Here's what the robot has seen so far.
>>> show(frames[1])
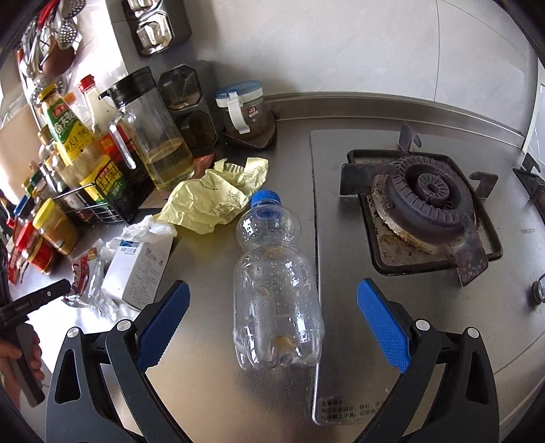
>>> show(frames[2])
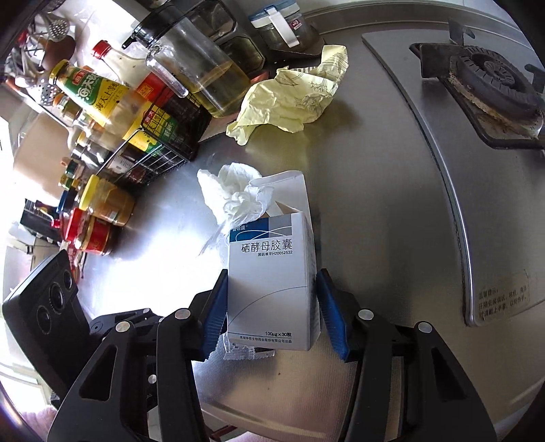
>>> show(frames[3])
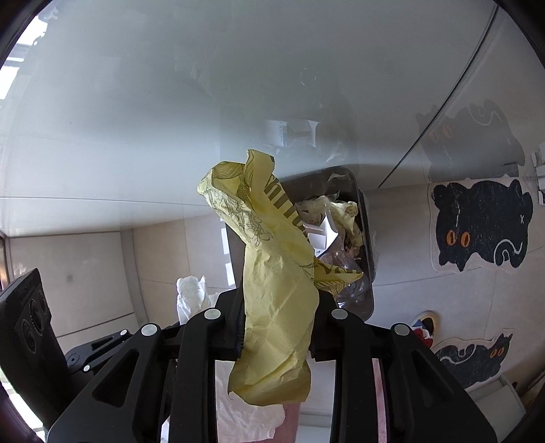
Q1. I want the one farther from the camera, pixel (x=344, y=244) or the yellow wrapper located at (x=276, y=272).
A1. pixel (x=344, y=244)

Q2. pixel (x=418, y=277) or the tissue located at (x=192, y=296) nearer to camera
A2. the tissue located at (x=192, y=296)

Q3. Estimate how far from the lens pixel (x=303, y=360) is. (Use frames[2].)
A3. 12.2 cm

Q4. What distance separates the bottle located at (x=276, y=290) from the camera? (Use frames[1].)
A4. 12.0 cm

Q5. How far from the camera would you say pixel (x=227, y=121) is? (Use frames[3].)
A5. 11.1 cm

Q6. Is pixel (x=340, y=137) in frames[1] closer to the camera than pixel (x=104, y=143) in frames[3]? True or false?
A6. false

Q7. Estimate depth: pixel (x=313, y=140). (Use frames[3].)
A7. 15.6 cm

